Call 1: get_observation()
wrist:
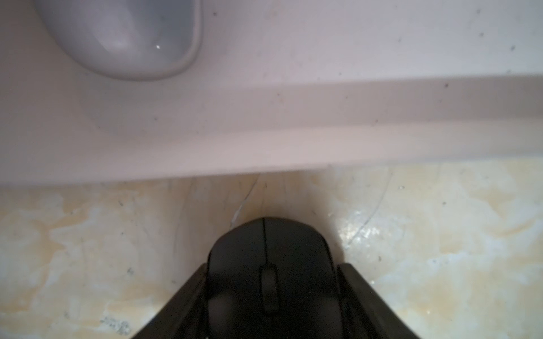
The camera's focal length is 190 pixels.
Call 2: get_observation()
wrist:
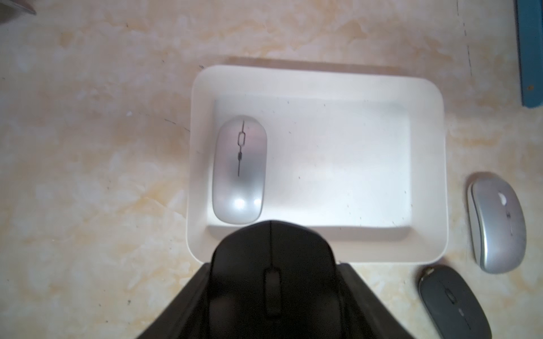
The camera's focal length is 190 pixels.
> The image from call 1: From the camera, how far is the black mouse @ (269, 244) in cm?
Around 7.9 cm.
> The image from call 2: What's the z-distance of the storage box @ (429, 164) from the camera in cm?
Around 22.0 cm.
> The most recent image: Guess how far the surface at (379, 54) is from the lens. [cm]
Around 25.3 cm.
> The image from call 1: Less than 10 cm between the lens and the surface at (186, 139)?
Yes.
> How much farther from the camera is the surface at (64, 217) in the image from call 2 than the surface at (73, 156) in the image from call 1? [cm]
12.7 cm.
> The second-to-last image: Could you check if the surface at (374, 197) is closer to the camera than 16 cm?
Yes.
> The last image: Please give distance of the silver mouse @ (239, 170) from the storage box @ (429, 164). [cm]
Around 21.7 cm.
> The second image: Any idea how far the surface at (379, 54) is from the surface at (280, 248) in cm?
Around 28.1 cm.
